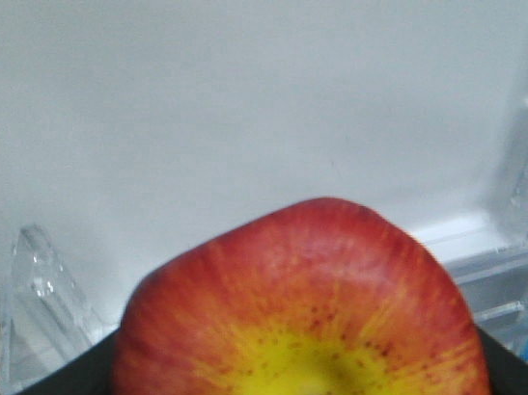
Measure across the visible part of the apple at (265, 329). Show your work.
Physical size ~ 5.9 cm
Edges: (119, 329), (476, 329)
Size in pixels = 476 - 119 = 357 px
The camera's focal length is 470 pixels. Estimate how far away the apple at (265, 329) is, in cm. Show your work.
Distance = focal length * physical size / size in pixels = 470 * 5.9 / 357 = 7.8 cm
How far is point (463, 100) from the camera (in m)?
0.282
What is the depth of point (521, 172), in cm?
30.5
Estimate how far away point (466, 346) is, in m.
0.077
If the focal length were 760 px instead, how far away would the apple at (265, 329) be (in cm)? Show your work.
Distance = focal length * physical size / size in pixels = 760 * 5.9 / 357 = 12.6 cm
